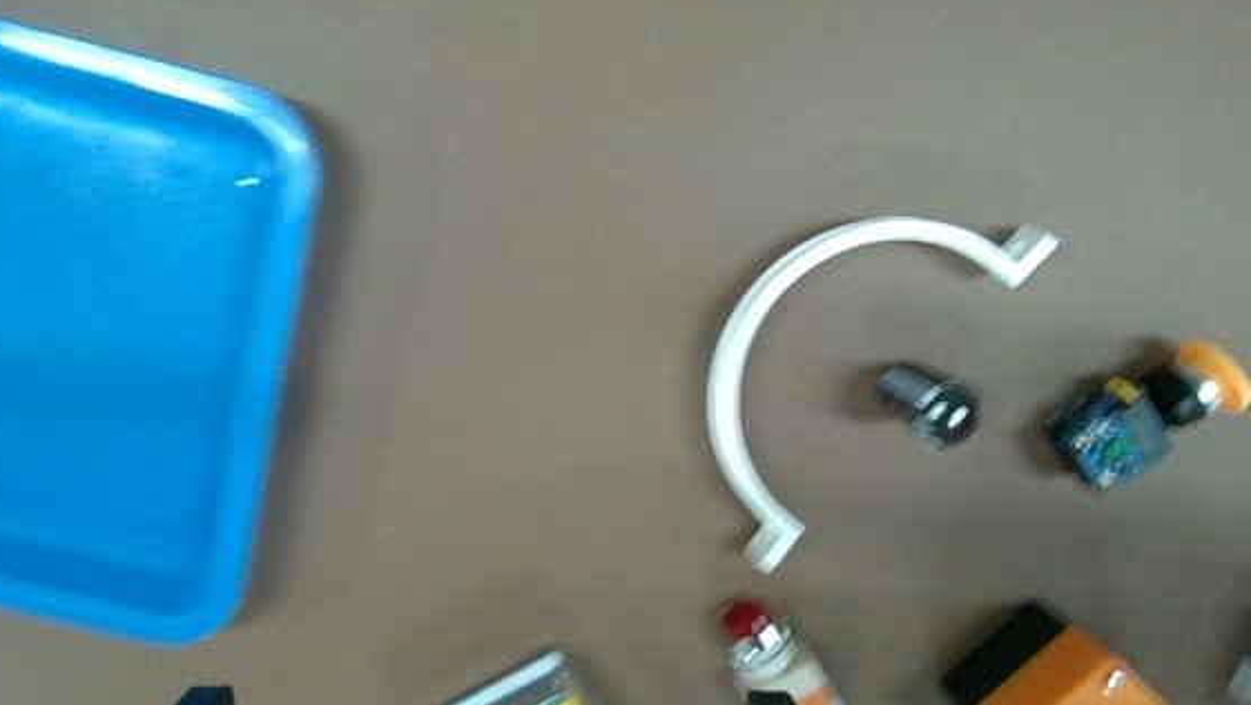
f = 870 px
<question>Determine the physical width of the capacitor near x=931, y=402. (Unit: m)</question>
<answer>approx. 0.025 m</answer>
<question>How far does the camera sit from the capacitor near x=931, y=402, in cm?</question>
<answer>approx. 37.4 cm</answer>
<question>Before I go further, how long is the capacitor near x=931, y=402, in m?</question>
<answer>approx. 0.048 m</answer>
